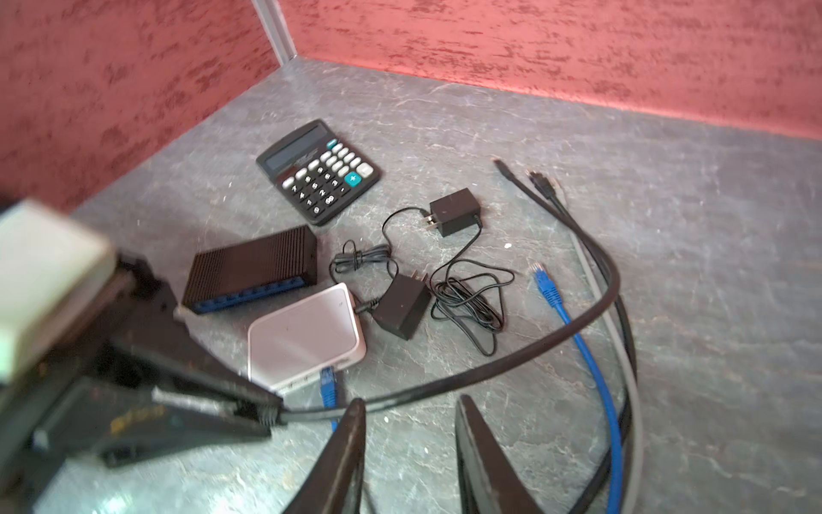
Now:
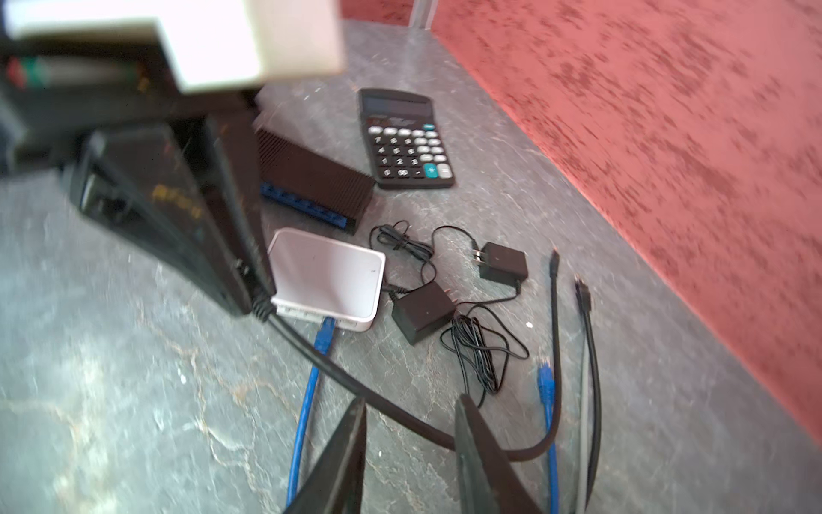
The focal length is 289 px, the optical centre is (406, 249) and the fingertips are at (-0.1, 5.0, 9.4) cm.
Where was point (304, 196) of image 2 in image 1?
[256, 284]
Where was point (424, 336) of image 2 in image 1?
[417, 324]
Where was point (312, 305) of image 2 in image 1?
[307, 368]
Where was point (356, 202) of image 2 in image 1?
[299, 257]
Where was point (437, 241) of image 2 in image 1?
[390, 234]
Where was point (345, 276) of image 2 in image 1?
[321, 325]
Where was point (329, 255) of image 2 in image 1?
[299, 317]
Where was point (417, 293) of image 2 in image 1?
[386, 295]
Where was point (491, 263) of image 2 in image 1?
[442, 219]
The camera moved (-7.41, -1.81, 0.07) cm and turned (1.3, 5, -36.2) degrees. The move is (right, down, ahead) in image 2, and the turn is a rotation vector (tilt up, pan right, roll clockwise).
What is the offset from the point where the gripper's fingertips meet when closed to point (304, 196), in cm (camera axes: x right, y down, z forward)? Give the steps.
In image 1: (256, 284)
Lens distortion: small
Corrected for the turn = (256, 284) rotated by (-1.3, -5, 36.2) degrees = (231, 184)
Disparity in x = 231 - 304 = -73 px
Pixels from centre = 231 - 406 = -175 px
Depth = (focal length * move right - pixels from centre * move ahead) / disparity = (289 * (-7.41) - (-175) * 0.07) / (-73) = (-2141.49 - (-12.25)) / (-73) = -2129.24 / (-73) = 29.2 cm
Right of the camera: about -10.3 cm
Down from the camera: about -5.0 cm
From the fingertips = (right, down, depth) - fingertips = (-10.3, -5.0, 29.2) - (-0.1, 5.0, 9.4) = (-10.2, -10.0, 19.8) cm
Between the fingers? no
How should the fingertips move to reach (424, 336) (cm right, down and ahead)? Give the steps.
In image 1: (417, 324)
Lens distortion: small
Corrected for the turn = (417, 324) rotated by (-1.3, -5, 36.2) degrees = (344, 315)
Disparity in x = 344 - 424 = -80 px
Pixels from centre = 344 - 406 = -62 px
Depth = (focal length * move right - pixels from centre * move ahead) / disparity = (289 * (-7.41) - (-62) * 0.07) / (-80) = (-2141.49 - (-4.34)) / (-80) = -2137.15 / (-80) = 26.7 cm
Right of the camera: about 1.7 cm
Down from the camera: about 7.6 cm
From the fingertips = (right, down, depth) - fingertips = (1.7, 7.6, 26.7) - (-0.1, 5.0, 9.4) = (1.8, 2.6, 17.3) cm
Between the fingers? no
